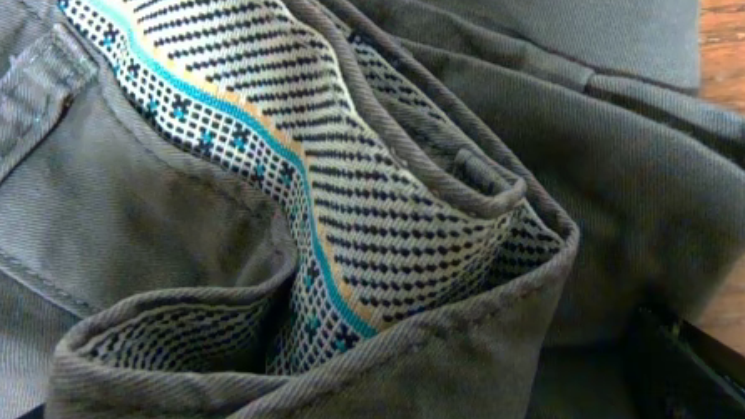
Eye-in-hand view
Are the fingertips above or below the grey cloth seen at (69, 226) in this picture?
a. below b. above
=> a
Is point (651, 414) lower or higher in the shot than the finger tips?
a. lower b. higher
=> a
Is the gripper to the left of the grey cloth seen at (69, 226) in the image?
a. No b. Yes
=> a
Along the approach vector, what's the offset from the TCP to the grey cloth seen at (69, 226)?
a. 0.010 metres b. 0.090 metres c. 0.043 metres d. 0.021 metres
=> d
